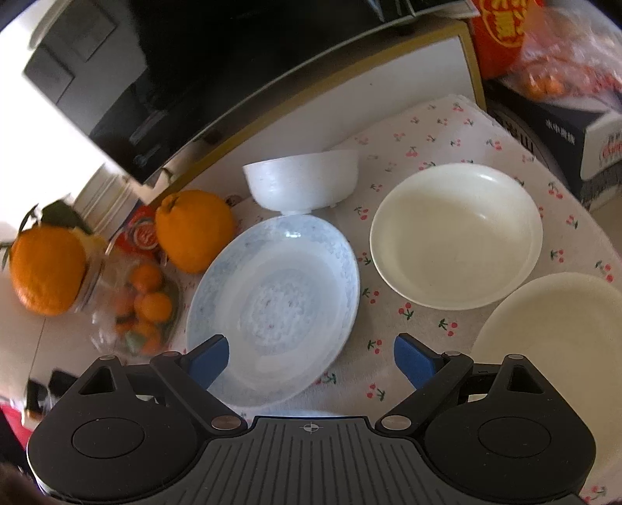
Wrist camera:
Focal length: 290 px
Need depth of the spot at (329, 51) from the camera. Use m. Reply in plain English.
From the lens, the spot at (329, 51) is about 0.236 metres away.
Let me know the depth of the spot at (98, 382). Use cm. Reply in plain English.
In this image, the depth of the spot at (98, 382) is roughly 6.6 centimetres.
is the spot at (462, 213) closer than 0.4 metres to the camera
yes
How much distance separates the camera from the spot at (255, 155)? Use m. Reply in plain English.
From the viewpoint of this photo, the spot at (255, 155) is 0.361 metres away.
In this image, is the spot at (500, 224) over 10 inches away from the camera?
no
